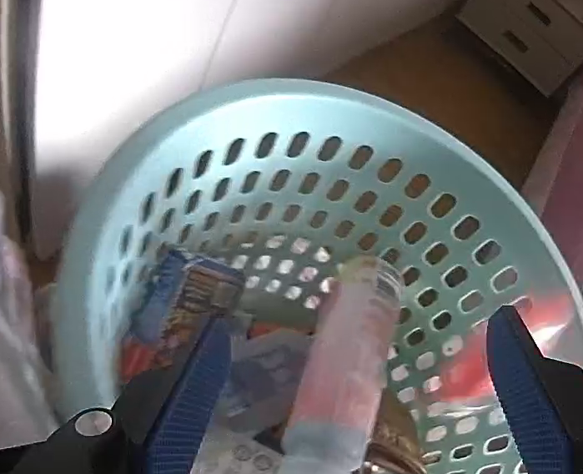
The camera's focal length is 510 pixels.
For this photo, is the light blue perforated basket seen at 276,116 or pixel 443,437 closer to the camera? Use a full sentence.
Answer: Of the light blue perforated basket seen at 276,116 and pixel 443,437, the lower depth value goes to the light blue perforated basket seen at 276,116.
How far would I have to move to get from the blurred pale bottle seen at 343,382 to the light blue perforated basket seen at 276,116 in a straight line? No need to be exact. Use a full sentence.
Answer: The blurred pale bottle seen at 343,382 and the light blue perforated basket seen at 276,116 sit about 6 inches from each other.
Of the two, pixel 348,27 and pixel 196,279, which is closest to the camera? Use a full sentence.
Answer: Looking at pixel 348,27 and pixel 196,279, what sits nearer the lens is pixel 196,279.
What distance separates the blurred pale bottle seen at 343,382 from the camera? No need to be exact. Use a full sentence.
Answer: The estimated depth of the blurred pale bottle seen at 343,382 from the camera is 11 inches.
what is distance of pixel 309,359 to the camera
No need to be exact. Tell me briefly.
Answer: The distance between the lens and pixel 309,359 is 12 inches.
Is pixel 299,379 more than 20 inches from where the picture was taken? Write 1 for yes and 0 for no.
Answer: 0
